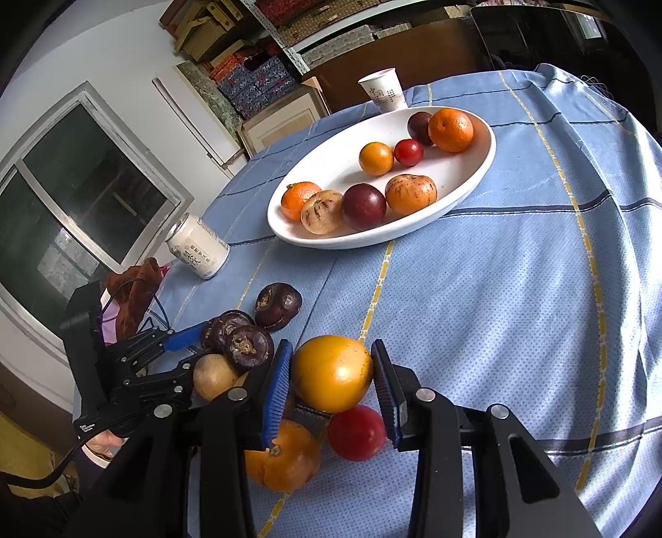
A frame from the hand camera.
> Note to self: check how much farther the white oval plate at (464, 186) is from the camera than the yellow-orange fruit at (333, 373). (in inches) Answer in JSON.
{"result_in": 1.9}
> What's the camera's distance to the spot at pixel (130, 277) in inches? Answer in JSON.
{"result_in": 27.9}
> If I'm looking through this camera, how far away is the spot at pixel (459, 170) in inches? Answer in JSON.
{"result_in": 7.9}
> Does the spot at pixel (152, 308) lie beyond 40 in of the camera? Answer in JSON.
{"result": false}
